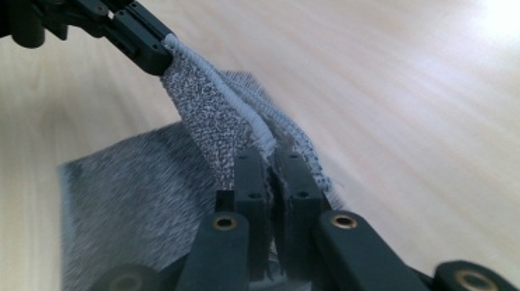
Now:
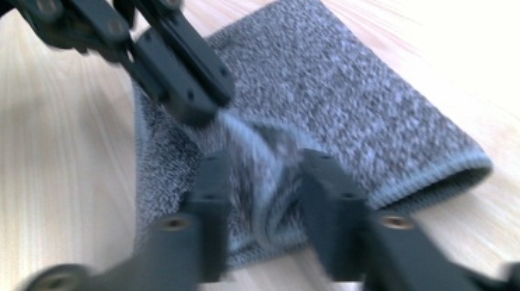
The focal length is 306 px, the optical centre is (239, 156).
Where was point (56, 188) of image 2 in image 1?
[17, 260]
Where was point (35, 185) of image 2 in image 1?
out of view
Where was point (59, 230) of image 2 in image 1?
out of view
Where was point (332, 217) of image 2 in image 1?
on the gripper
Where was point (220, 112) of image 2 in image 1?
moved
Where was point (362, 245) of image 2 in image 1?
on the gripper
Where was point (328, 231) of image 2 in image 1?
on the gripper
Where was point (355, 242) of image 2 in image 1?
on the gripper
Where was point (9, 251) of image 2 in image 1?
out of view
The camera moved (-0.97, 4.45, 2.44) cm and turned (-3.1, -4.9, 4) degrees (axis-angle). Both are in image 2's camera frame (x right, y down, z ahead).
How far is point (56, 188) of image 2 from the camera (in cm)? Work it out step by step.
In image 1: (17, 260)
Lens distortion: small
Corrected for the turn = (17, 260) rotated by (3.1, 4.9, -4) degrees = (65, 250)
Shift in y = 250 - 188 = 62 px
Pixels from centre = 250 - 156 = 94 px
Depth = (focal length × move down - pixels from centre × move ahead) / shift = (306 × 4.45 - 94 × 2.44) / 62 = (1361.7 - 229.36) / 62 = 1132.34 / 62 = 18.3 cm
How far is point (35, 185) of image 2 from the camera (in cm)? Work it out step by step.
In image 1: out of view, so can't triangulate
Depth ≈ 18.5 cm
